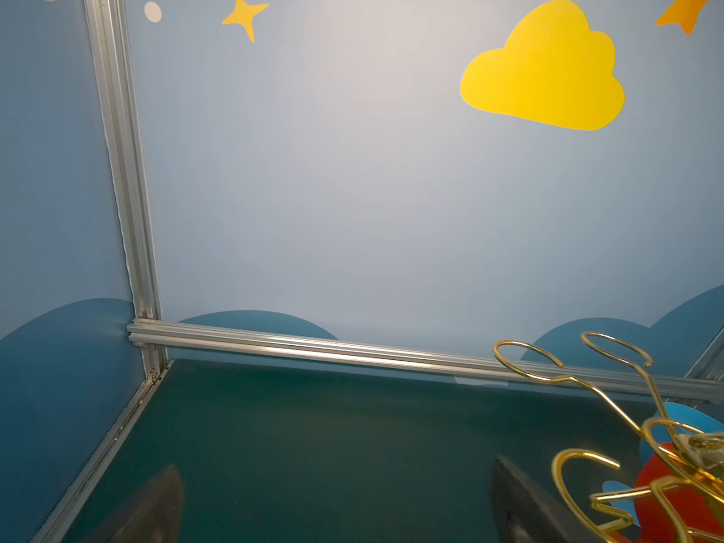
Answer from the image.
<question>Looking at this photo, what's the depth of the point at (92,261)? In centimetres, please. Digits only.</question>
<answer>41.8</answer>
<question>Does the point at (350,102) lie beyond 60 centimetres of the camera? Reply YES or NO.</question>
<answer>NO</answer>
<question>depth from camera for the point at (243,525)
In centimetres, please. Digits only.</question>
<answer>34.2</answer>
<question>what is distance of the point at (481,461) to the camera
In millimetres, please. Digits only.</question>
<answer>510</answer>
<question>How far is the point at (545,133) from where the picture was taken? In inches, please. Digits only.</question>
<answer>20.6</answer>
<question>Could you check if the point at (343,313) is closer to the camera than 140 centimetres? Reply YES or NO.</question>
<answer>YES</answer>
